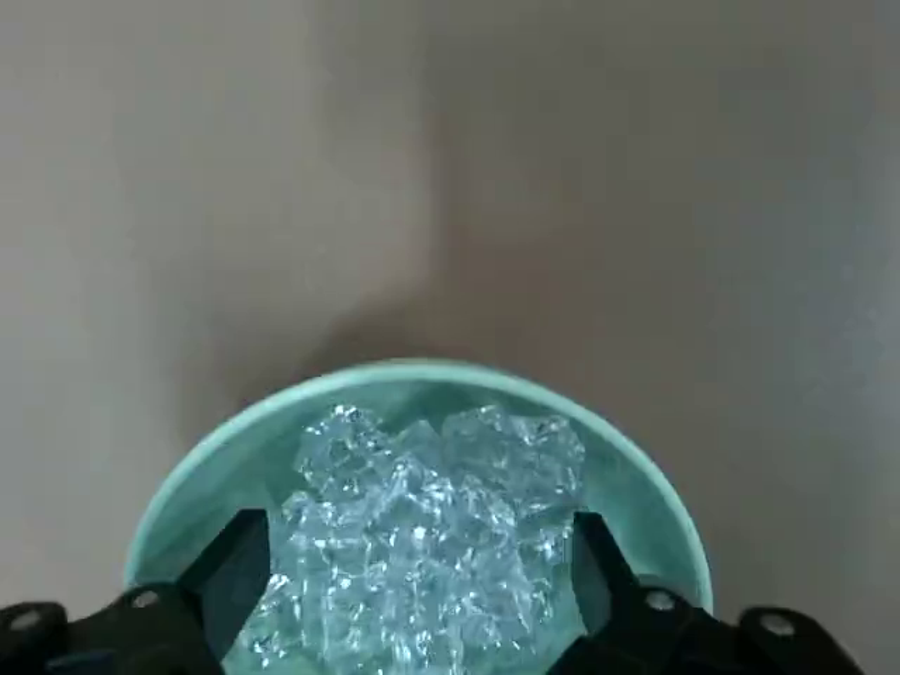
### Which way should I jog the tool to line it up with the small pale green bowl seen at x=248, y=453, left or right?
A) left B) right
A)

